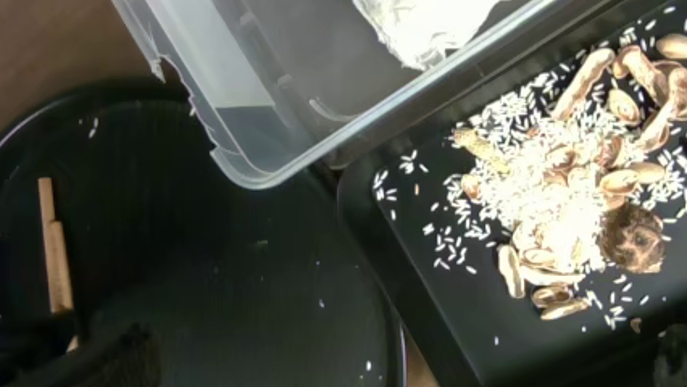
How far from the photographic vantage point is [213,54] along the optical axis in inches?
11.22

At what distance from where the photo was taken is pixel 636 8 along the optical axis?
26.0cm

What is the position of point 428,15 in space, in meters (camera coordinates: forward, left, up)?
(0.281, -0.047, 0.099)

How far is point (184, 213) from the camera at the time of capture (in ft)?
1.230

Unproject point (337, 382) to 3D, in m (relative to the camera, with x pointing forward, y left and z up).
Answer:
(0.354, 0.002, -0.124)

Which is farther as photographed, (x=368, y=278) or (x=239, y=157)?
(x=368, y=278)

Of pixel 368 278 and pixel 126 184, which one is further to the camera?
pixel 126 184

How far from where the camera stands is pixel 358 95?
0.322 meters

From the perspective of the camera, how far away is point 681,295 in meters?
0.280

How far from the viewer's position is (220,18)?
0.321m

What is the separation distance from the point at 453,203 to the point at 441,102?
62 mm

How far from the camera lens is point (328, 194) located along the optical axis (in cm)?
33.8

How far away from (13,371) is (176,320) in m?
0.098

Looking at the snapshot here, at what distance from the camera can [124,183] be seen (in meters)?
0.388

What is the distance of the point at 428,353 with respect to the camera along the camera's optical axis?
1.012 ft

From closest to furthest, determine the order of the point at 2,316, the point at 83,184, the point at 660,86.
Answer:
1. the point at 660,86
2. the point at 83,184
3. the point at 2,316

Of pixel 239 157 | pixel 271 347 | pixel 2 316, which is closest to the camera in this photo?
pixel 239 157

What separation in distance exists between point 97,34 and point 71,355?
359mm

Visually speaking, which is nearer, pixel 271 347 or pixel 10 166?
pixel 271 347

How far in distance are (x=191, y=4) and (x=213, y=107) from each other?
9.2 cm

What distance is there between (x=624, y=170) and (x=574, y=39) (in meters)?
0.078

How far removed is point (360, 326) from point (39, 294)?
0.831 ft

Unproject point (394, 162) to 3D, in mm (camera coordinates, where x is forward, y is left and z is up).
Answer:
(322, -32, 20)
